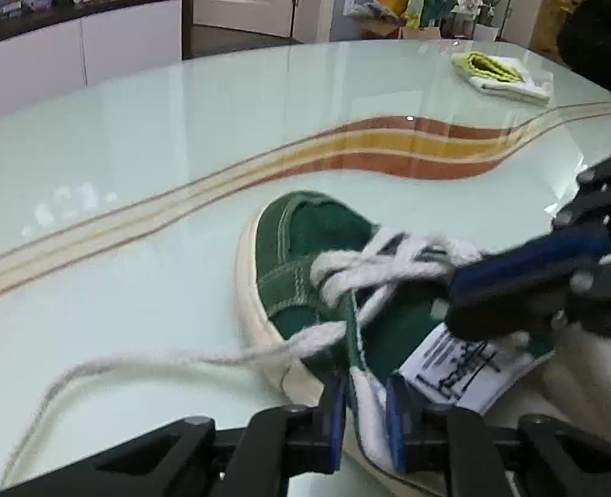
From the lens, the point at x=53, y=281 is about 26.1 cm away.
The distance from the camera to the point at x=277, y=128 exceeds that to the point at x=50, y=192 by 11.1 cm.
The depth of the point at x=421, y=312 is 19.9 cm.
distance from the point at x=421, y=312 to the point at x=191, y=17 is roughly 170.6 cm
